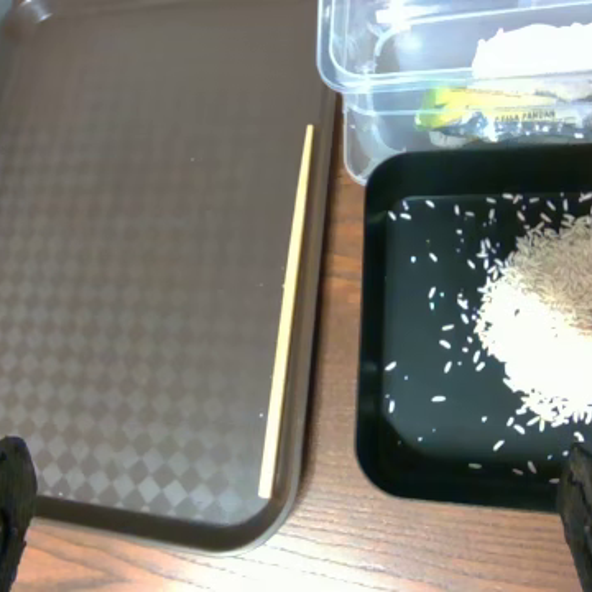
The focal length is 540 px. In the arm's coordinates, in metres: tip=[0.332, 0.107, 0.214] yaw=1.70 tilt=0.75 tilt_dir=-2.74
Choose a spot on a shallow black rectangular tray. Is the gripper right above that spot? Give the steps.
Shallow black rectangular tray: at (423, 438)
Where the gripper would land: (387, 466)
Gap right in the image: about 0.020 m
Gap up in the image: about 0.016 m
Image right, in the arm's axes = (cos(yaw), sin(yaw)) = (cos(1.70), sin(1.70)) = (-0.129, 0.992)
Image up, in the arm's axes = (-sin(yaw), cos(yaw)) = (-0.992, -0.129)
Move = gap right * image right + gap up * image up = 0.020 * (-0.129, 0.992) + 0.016 * (-0.992, -0.129) = (-0.018, 0.018) m
Target = tip + move = (0.332, 0.107) + (-0.018, 0.018) = (0.314, 0.125) m
Distance to move = sqrt((-0.018)^2 + 0.018^2) = 0.025 m
Lined up (within 0.02 m)? 0.025 >= 0.02, so no
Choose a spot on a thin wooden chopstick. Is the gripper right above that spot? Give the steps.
Thin wooden chopstick: at (278, 388)
Where the gripper would land: (387, 466)
Gap right in the image: about -0.062 m
Gap up in the image: about 0.043 m
Image right, in the arm's axes = (cos(yaw), sin(yaw)) = (cos(1.70), sin(1.70)) = (-0.129, 0.992)
Image up, in the arm's axes = (-sin(yaw), cos(yaw)) = (-0.992, -0.129)
Move = gap right * image right + gap up * image up = -0.062 * (-0.129, 0.992) + 0.043 * (-0.992, -0.129) = (-0.035, -0.067) m
Target = tip + move = (0.332, 0.107) + (-0.035, -0.067) = (0.297, 0.040) m
Distance to move = sqrt((-0.035)^2 + (-0.067)^2) = 0.076 m
Lined up (within 0.02 m)? 0.076 >= 0.02, so no
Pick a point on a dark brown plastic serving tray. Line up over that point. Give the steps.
Dark brown plastic serving tray: at (99, 326)
Where the gripper would land: (387, 466)
Gap right in the image: about -0.191 m
Gap up in the image: about 0.088 m
Image right, in the arm's axes = (cos(yaw), sin(yaw)) = (cos(1.70), sin(1.70)) = (-0.129, 0.992)
Image up, in the arm's axes = (-sin(yaw), cos(yaw)) = (-0.992, -0.129)
Move = gap right * image right + gap up * image up = -0.191 * (-0.129, 0.992) + 0.088 * (-0.992, -0.129) = (-0.063, -0.201) m
Target = tip + move = (0.332, 0.107) + (-0.063, -0.201) = (0.269, -0.094) m
Distance to move = sqrt((-0.063)^2 + (-0.201)^2) = 0.211 m
Already lined up (within 0.02 m)? 0.211 >= 0.02, so no
